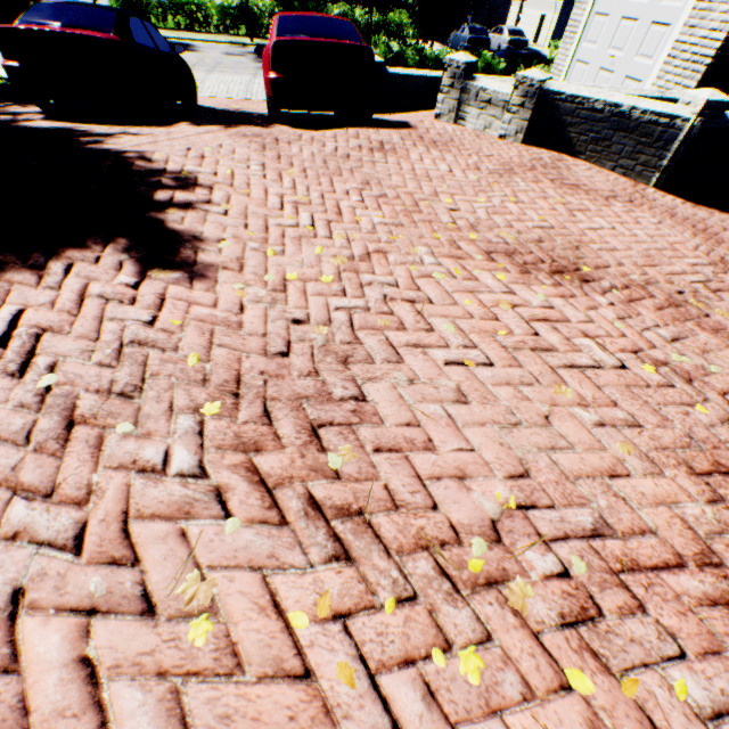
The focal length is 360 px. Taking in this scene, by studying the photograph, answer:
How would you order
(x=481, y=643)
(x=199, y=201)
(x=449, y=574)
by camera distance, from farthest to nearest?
(x=199, y=201) > (x=449, y=574) > (x=481, y=643)

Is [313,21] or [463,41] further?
[463,41]

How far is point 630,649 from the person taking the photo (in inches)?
59.7

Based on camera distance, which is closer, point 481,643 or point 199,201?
point 481,643

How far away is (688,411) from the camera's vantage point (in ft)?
8.04

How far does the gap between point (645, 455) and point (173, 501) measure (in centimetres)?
260

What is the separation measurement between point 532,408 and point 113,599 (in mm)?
2307

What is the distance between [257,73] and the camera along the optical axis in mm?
16234

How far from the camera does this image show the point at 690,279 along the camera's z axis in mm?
3715

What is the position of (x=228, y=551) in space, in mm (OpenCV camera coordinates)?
(-584, 804, 1564)

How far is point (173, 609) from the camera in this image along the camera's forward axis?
1.41 m

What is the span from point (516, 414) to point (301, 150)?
4.65 meters

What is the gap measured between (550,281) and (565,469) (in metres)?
1.91

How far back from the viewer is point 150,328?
2424mm

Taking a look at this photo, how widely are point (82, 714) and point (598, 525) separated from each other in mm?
2240

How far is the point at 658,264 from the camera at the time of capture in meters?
3.83

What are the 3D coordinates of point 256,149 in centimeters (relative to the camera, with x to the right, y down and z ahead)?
(-146, -291, 493)

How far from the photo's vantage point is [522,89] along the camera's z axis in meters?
5.60

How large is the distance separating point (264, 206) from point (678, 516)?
13.4 feet

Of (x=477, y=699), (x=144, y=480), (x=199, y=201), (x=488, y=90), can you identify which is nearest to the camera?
(x=477, y=699)

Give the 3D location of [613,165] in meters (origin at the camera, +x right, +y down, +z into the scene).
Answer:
(3.82, -3.05, 5.59)

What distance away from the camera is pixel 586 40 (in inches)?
379

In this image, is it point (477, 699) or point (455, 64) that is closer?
point (477, 699)
